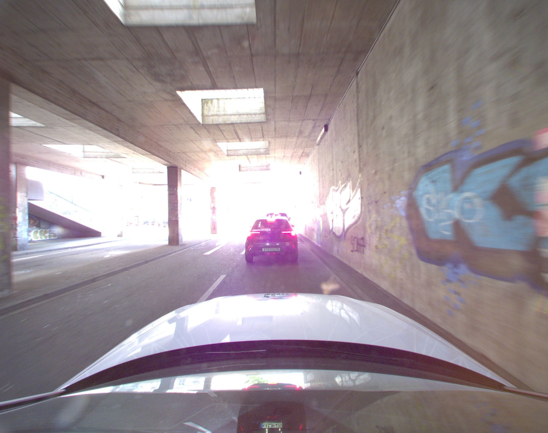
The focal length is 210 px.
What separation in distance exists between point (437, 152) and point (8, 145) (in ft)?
23.8

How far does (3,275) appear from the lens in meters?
3.77

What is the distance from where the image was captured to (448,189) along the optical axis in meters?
2.46

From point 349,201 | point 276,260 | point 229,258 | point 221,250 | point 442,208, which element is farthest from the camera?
point 221,250

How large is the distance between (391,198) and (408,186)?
45cm

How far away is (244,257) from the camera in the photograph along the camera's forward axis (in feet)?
24.7

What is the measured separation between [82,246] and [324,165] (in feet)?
50.5

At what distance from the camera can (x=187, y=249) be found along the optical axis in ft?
32.3

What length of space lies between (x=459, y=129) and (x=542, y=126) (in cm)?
76

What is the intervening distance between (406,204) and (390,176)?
696mm

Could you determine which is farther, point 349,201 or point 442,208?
point 349,201

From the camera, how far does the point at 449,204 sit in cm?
243

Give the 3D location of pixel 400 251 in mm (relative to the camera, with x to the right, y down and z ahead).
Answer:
(2047, 591, 3414)

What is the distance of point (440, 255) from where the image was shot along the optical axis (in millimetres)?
2588

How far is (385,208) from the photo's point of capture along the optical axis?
3.84m

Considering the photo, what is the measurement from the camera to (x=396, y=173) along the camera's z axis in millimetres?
3462

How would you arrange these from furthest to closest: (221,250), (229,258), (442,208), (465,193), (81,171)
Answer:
1. (81,171)
2. (221,250)
3. (229,258)
4. (442,208)
5. (465,193)

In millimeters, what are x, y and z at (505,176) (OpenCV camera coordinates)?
(2040, -341, 1838)

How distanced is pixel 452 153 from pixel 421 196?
0.69 meters

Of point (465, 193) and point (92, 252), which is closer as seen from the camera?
point (465, 193)

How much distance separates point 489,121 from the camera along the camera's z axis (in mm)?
1966

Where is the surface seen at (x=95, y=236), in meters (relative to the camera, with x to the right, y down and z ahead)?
(-15.64, 1.78, 17.55)

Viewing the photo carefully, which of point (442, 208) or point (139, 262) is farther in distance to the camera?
point (139, 262)
